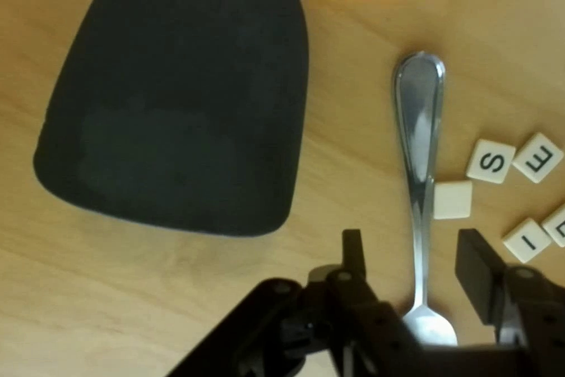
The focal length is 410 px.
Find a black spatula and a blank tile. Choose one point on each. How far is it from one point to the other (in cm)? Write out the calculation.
Black spatula: at (178, 117), depth: about 15.4 cm
Blank tile: at (453, 200), depth: about 20.1 cm
Gap in the image plane: about 12.0 cm
Depth gap = 20.1 - 15.4 = 4.7 cm
Distance = sqrt(gap in the image plane^2 + depth gap^2) = sqrt(12.0^2 + 4.7^2) = 12.9 cm
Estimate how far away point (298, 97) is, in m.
0.16
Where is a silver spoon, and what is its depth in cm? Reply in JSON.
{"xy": [421, 191], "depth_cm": 20.1}
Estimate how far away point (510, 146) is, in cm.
19.2
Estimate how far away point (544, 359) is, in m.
0.08
